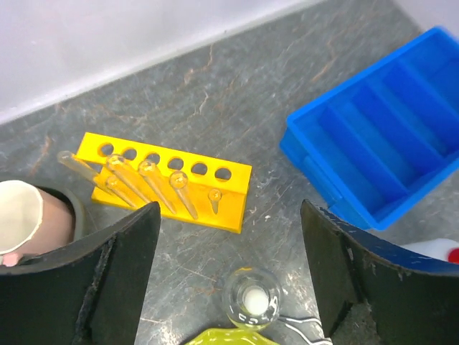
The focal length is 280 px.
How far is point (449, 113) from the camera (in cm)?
45.4
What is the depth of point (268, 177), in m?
0.462
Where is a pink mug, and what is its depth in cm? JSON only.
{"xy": [19, 215], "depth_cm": 34.4}
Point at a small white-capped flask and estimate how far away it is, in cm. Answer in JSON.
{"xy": [250, 300], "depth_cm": 30.3}
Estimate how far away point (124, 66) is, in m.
0.524
